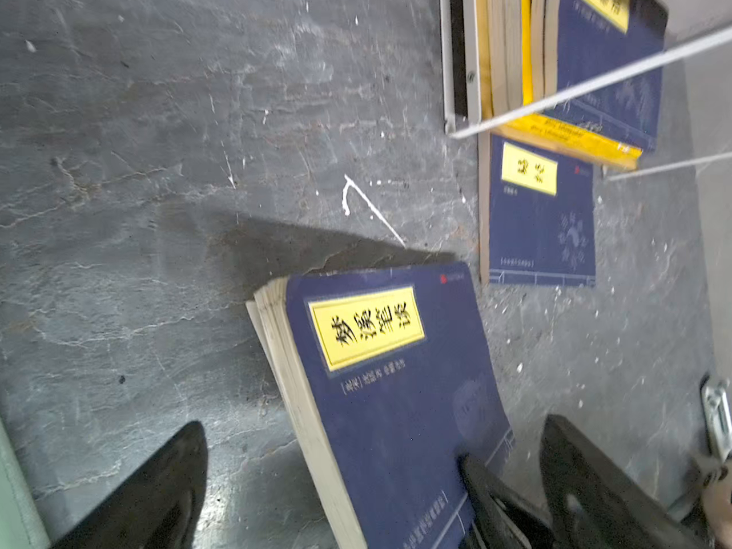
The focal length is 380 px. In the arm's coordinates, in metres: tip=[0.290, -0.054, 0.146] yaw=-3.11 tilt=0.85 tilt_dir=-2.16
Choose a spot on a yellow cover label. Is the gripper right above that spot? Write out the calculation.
Yellow cover label: at (362, 324)
Where the gripper would land: (228, 371)
Offset right in the image ≈ 0.052 m
Offset up in the image ≈ 0.023 m
Image right, in the arm's axes = (cos(yaw), sin(yaw)) = (cos(-3.11), sin(-3.11)) = (-1.000, -0.032)
Image up, in the arm's axes = (-sin(yaw), cos(yaw)) = (0.032, -1.000)
Move = offset right * image right + offset up * image up = 0.052 * (-1.000, -0.032) + 0.023 * (0.032, -1.000) = (-0.051, -0.025) m
Target = tip + move = (0.290, -0.054) + (-0.051, -0.025) = (0.239, -0.079) m
Distance to move = sqrt((-0.051)^2 + (-0.025)^2) = 0.057 m
Lined up (within 0.02 m)? 0.057 >= 0.02, so no
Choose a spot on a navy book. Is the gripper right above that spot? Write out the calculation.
Navy book: at (613, 20)
Where the gripper would land: (228, 371)
Offset right in the image ≈ 0.266 m
Offset up in the image ≈ 0.249 m
Image right, in the arm's axes = (cos(yaw), sin(yaw)) = (cos(-3.11), sin(-3.11)) = (-1.000, -0.032)
Image up, in the arm's axes = (-sin(yaw), cos(yaw)) = (0.032, -1.000)
Move = offset right * image right + offset up * image up = 0.266 * (-1.000, -0.032) + 0.249 * (0.032, -1.000) = (-0.258, -0.258) m
Target = tip + move = (0.290, -0.054) + (-0.258, -0.258) = (0.032, -0.312) m
Distance to move = sqrt((-0.258)^2 + (-0.258)^2) = 0.365 m
Lined up (within 0.02 m)? 0.365 >= 0.02, so no
